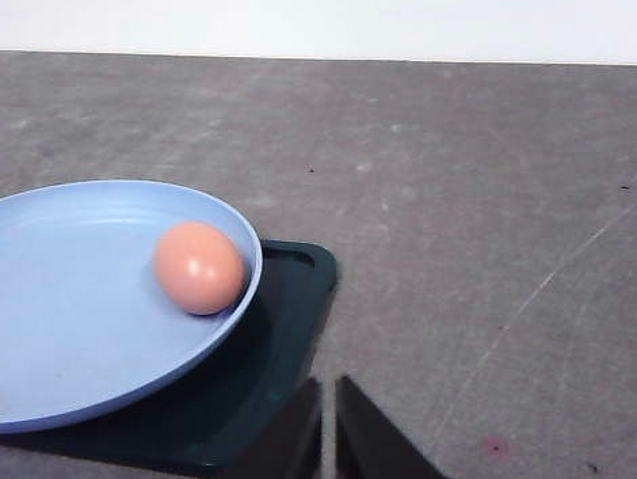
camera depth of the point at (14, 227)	37.2 centimetres
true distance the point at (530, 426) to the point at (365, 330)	9.2 centimetres
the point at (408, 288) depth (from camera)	34.2 centimetres
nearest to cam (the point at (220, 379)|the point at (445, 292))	the point at (220, 379)
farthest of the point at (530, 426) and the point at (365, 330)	the point at (365, 330)
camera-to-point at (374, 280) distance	35.0 centimetres
